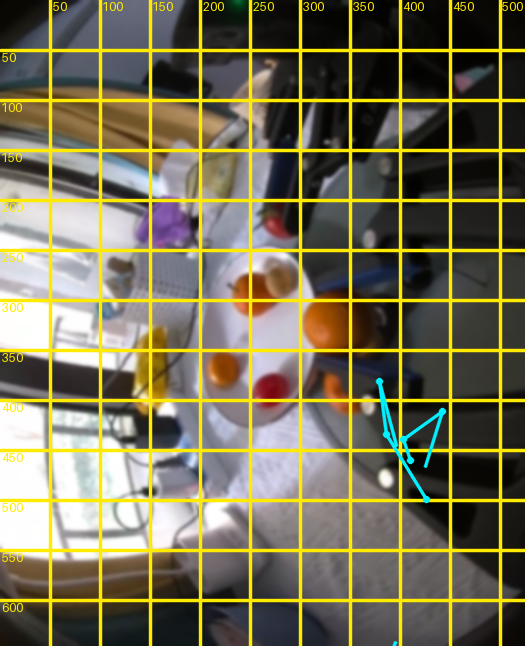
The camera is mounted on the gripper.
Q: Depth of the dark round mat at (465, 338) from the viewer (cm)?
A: Approximately 11.9 centimeters.
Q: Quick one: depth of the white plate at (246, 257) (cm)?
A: Approximately 25.8 centimeters.
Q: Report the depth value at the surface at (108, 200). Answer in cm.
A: Approximately 77.4 centimeters.
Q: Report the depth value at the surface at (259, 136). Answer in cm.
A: Approximately 34.6 centimeters.
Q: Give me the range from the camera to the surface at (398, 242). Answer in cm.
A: Approximately 6.7 centimeters.
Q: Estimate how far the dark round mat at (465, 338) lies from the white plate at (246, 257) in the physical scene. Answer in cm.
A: Approximately 21.7 centimeters.
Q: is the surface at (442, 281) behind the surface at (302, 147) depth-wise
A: No.
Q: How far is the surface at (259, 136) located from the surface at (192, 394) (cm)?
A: Approximately 45.0 centimeters.
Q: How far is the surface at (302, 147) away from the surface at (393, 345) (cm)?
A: Approximately 27.1 centimeters.
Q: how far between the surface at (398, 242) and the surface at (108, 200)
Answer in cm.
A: Approximately 108.3 centimeters.
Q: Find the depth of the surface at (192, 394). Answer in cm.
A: Approximately 35.7 centimeters.
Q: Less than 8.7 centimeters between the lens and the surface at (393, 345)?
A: No.
